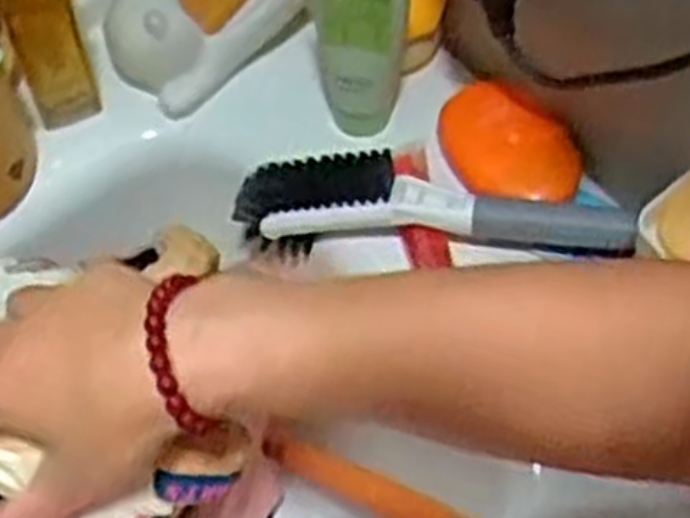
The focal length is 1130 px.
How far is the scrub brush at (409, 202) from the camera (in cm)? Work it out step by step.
Edges: (234, 200), (635, 215)
Actual size parallel to the image plane ≈ 22.3 cm
Size in the image = sqrt((635 - 234)^2 + (215 - 200)^2) = 401 px
Distance = focal length * actual size / size in the image = 1130 * 22.3 / 401 = 62.8 cm
